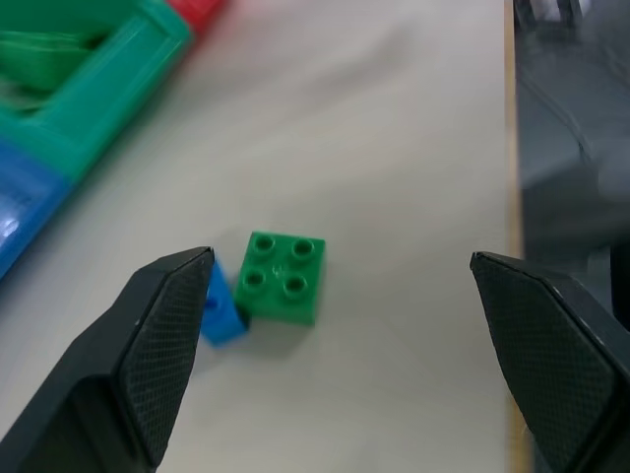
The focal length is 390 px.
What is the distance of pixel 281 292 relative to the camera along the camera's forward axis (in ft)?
0.52

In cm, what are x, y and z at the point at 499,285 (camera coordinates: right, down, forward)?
(4.2, 1.1, 8.8)

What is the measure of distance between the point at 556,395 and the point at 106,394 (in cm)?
7.4

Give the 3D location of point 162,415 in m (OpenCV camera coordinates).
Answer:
(-0.028, 0.032, 0.070)

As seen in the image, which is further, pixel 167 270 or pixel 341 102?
pixel 341 102

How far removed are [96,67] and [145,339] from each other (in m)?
0.20

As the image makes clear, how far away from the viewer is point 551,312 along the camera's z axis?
6.9 centimetres

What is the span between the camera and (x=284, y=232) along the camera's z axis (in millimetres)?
181

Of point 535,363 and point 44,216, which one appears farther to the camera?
point 44,216

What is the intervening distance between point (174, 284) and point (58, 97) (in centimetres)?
18.0

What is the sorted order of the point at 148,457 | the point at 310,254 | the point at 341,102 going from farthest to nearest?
1. the point at 341,102
2. the point at 310,254
3. the point at 148,457

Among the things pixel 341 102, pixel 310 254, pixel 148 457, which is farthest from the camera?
pixel 341 102

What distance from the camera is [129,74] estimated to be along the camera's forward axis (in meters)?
0.22

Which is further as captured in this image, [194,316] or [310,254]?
[310,254]

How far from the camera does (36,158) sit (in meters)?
0.19

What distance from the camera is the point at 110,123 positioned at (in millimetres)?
208

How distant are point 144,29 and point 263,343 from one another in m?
0.20

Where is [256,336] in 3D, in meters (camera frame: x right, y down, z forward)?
(-0.023, 0.039, 0.155)

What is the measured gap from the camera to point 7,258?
0.17 metres

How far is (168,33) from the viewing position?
0.787 feet

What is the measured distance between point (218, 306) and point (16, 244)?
0.10 meters

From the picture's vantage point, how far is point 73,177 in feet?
0.63

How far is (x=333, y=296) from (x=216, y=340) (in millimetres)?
50
